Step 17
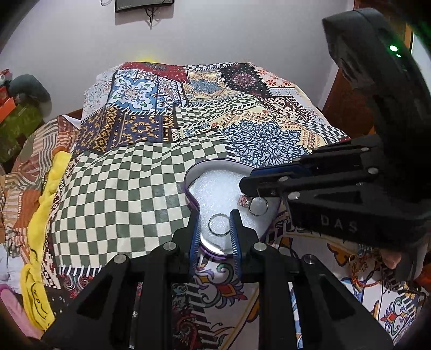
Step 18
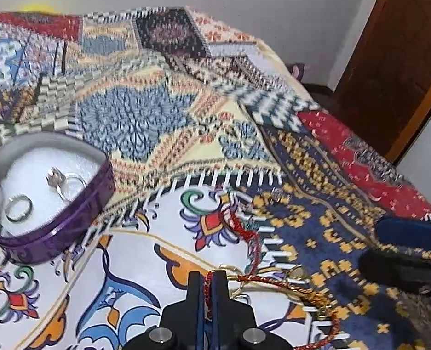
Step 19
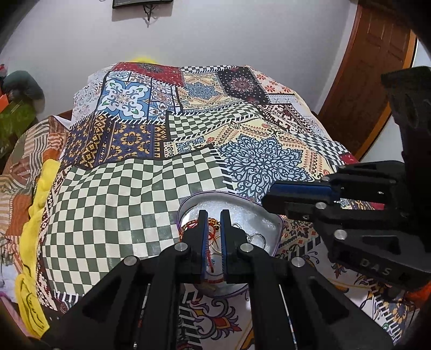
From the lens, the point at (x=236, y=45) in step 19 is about 101.7 cm away.
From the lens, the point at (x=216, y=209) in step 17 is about 15.6 cm away.
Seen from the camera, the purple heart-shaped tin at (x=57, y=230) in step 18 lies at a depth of 15.7 cm.
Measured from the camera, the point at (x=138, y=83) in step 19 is 34.4 cm away.
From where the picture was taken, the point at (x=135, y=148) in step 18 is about 24.4 cm away.
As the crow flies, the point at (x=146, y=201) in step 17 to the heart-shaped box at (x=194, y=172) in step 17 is 6.4 cm.
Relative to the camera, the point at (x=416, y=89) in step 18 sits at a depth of 138.4 cm.
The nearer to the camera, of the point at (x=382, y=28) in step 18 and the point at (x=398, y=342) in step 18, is the point at (x=398, y=342) in step 18.
